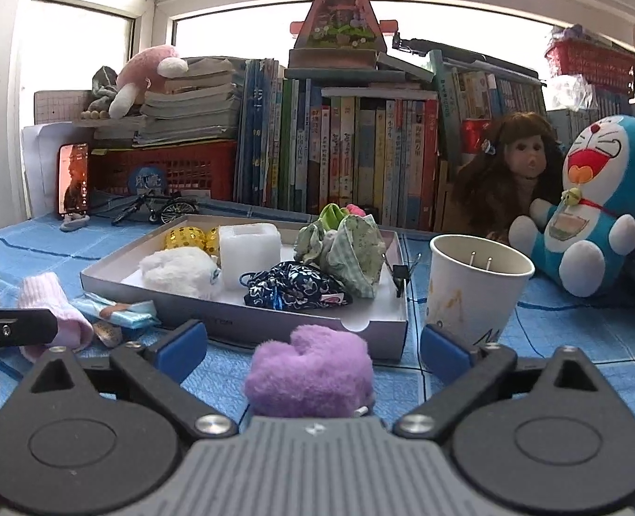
between the spot at column 331, row 49 and the spot at column 321, row 310 which is further from camera -> The spot at column 331, row 49.
the purple plush at column 310, row 378 vs the spot at column 262, row 160, which is further away -> The spot at column 262, row 160.
Depth reading at the spot at column 165, row 50? -> 22.8 inches.
Could you estimate how far the spot at column 279, row 150 is from the camera? -> 24.1 inches.
Give the depth of the spot at column 502, row 167 relative to the camera. -> 17.9 inches.
